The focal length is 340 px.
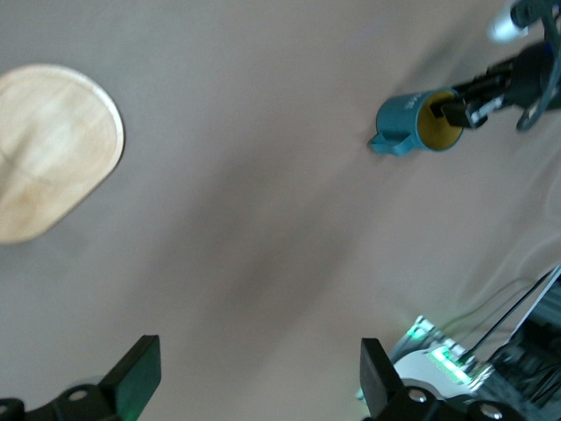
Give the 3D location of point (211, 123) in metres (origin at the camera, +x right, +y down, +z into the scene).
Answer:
(-0.091, -0.116, 0.432)

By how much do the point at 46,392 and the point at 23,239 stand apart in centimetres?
21.2

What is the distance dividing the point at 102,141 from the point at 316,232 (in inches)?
12.26

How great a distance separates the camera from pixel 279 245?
505 millimetres

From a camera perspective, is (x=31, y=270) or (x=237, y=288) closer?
(x=31, y=270)

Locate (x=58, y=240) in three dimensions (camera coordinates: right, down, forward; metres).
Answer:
(-0.272, 0.032, 0.408)

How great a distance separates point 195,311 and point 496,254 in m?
0.579

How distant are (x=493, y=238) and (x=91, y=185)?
2.244ft

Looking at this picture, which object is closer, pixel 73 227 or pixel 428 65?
pixel 73 227

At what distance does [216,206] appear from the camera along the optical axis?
0.461 m

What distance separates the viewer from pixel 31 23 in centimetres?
35.1

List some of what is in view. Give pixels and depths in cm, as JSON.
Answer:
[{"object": "cup", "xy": [412, 123], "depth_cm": 42.8}]

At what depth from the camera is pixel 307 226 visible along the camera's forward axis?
0.513m

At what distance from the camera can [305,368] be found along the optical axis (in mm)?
578

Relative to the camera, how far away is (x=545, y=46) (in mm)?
328

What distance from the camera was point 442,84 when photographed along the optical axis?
1.740ft

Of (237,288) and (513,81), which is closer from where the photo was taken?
(513,81)

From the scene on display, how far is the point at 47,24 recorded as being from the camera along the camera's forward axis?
0.355m
